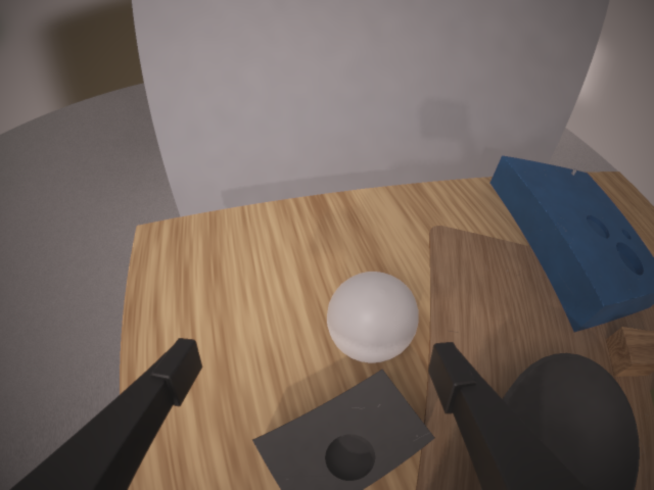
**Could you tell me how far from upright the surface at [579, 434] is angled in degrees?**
about 59°

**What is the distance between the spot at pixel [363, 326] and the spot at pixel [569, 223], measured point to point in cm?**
about 25 cm

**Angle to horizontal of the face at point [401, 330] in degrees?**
about 50°

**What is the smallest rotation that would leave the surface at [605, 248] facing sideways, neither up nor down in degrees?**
about 90°

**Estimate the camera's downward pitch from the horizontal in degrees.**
about 47°

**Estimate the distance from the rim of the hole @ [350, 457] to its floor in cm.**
about 1 cm

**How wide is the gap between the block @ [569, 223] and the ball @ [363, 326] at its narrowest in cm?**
about 17 cm

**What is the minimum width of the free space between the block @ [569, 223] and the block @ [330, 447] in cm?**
about 18 cm

